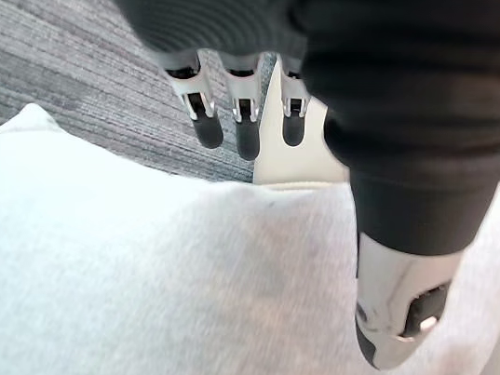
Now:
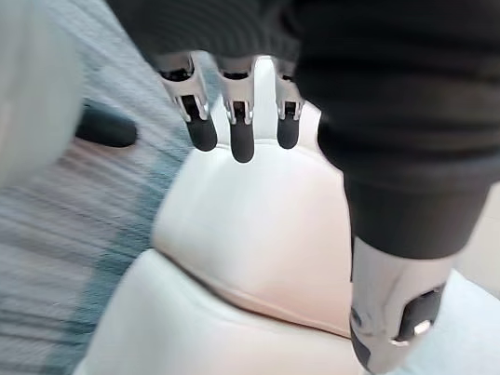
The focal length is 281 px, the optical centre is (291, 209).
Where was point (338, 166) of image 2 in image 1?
on the gripper
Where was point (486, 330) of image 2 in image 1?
out of view
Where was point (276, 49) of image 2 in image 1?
on the gripper
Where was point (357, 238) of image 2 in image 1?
on the gripper
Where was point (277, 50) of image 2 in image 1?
on the gripper
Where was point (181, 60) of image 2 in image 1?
on the gripper
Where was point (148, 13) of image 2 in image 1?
on the gripper
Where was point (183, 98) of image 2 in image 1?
on the gripper
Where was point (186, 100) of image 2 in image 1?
on the gripper
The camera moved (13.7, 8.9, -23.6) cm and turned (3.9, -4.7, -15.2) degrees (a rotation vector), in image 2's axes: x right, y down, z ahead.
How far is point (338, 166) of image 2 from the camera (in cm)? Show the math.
Match in image 1: it moves with the camera, so can't triangulate
Depth by eye ≈ 6.5 cm
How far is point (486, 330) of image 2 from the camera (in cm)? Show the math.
Match in image 1: out of view, so can't triangulate
Depth by eye ≈ 45.3 cm
